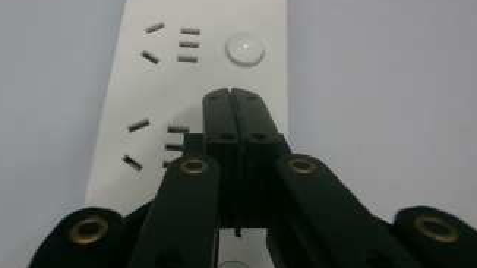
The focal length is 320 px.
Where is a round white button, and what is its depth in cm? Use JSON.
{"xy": [245, 46], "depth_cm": 12.9}
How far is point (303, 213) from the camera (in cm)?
6.1
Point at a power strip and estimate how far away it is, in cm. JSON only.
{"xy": [202, 41], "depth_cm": 13.1}
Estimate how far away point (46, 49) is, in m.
0.163
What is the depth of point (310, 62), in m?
0.164
